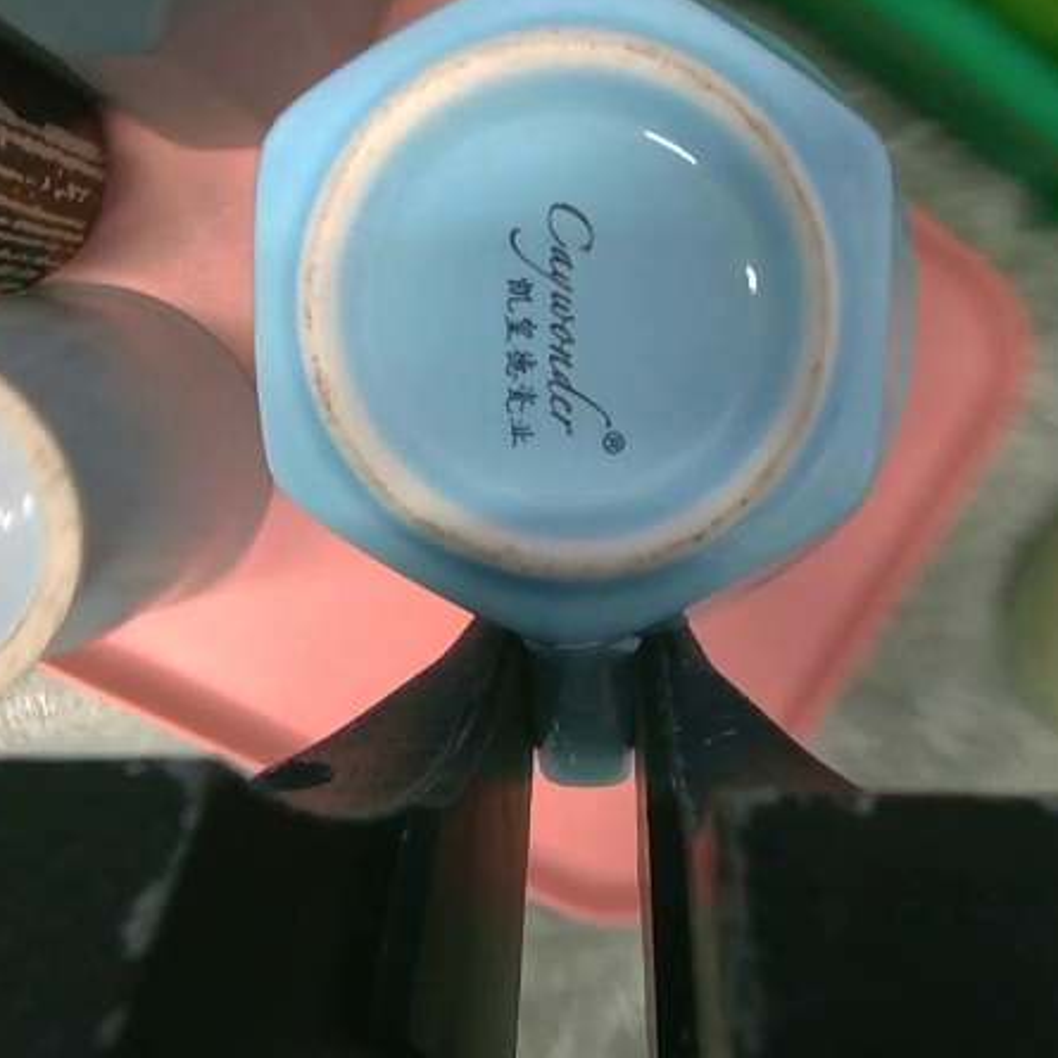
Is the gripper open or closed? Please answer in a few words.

Closed around a handle.

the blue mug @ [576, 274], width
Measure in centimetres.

About 6 cm.

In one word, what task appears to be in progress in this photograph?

Grasping

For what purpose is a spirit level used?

A spirit level is used to check whether a surface is perfectly horizontal or vertical.

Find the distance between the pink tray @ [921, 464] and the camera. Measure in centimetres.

About 27 cm.

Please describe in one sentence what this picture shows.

A black gripper has its jaws on either side of the handle of an upside-down light blue mug, which is above a pink tray with other drinkware nearby.

